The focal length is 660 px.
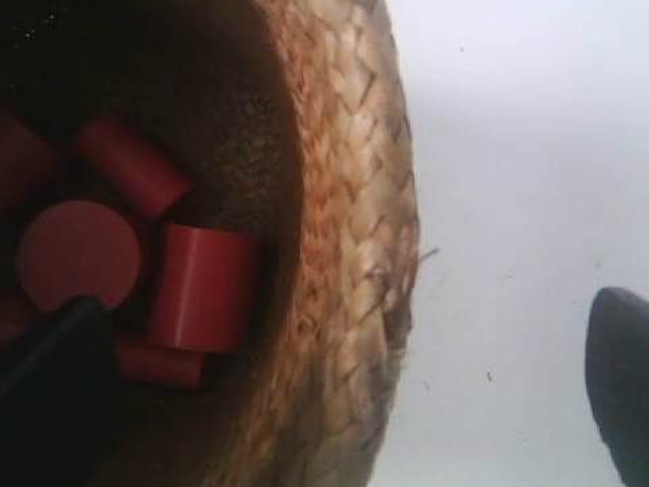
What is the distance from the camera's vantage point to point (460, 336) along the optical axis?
358mm

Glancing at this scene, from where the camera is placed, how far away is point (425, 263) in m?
0.360

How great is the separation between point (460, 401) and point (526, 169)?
132mm

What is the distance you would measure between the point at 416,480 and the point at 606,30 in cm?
27.3

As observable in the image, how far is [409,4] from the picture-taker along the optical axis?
1.216ft

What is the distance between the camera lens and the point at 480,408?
35.6cm

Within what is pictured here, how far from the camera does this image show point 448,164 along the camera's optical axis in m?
0.365

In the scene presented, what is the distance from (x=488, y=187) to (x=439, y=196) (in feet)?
0.094

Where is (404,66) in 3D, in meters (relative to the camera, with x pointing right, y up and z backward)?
(0.045, 0.100, -0.368)

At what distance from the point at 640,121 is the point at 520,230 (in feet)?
0.314

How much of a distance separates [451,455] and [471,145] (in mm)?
166

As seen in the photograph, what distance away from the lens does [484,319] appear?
35.9 cm

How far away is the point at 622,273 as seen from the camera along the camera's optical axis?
365 mm

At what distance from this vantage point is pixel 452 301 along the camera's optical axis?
0.359 m

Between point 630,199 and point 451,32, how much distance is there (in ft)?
0.454

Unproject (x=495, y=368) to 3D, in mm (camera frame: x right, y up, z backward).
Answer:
(91, -66, -358)

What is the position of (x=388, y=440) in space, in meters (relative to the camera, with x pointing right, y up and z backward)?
(0.033, -0.101, -0.351)

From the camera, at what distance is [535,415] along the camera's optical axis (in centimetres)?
35.7
